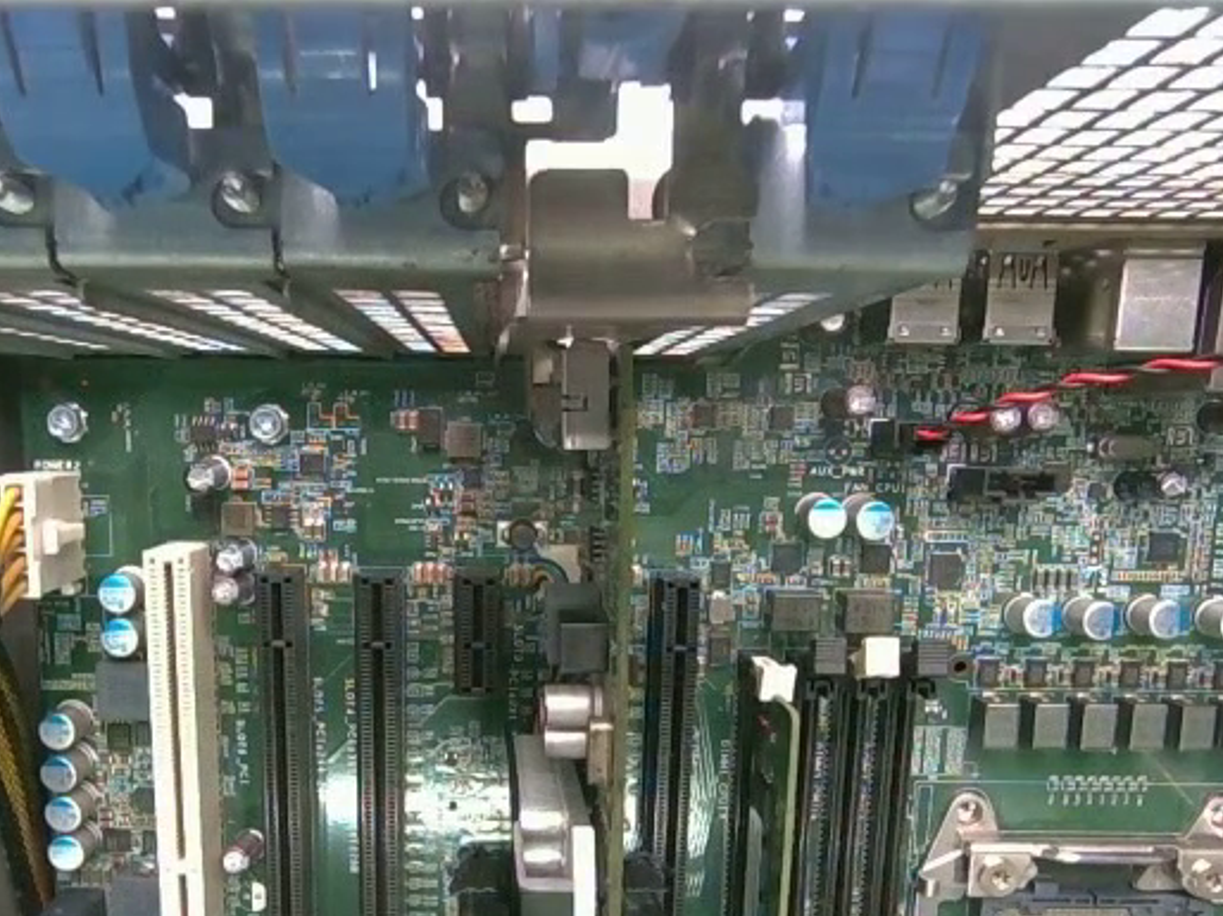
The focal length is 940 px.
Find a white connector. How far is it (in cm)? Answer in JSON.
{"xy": [51, 493], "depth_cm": 18.1}
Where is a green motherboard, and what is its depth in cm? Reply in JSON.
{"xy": [971, 800], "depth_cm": 20.5}
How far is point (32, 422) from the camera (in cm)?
19.4
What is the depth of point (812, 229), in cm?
8.3
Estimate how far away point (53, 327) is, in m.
0.135
